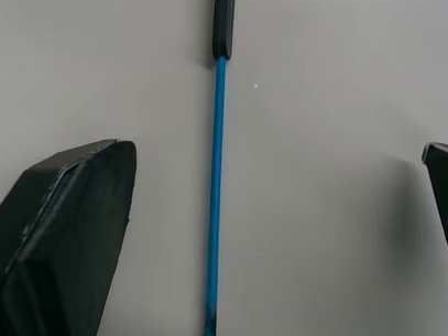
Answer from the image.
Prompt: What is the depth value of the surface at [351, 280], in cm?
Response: Maybe 9.6 centimetres.

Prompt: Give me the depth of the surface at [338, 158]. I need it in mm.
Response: Depth: 103 millimetres.

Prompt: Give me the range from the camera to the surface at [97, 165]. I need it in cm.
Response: The camera is 7.8 centimetres from the surface at [97, 165].

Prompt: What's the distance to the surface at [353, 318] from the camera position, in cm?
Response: It's roughly 9.3 centimetres from the lens.

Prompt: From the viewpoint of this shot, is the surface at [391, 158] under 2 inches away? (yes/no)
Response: no

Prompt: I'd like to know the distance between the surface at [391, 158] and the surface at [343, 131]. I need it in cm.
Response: I'd say 1.3 centimetres.

